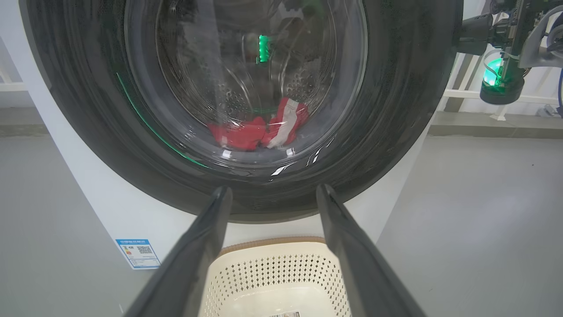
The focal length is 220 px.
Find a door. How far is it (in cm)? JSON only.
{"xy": [395, 110], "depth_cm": 28.8}
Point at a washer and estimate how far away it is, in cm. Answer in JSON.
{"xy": [110, 207], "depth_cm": 38.0}
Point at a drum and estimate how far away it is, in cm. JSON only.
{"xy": [228, 97], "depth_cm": 37.6}
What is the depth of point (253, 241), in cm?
43.5
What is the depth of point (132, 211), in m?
0.39
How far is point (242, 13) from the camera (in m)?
0.28
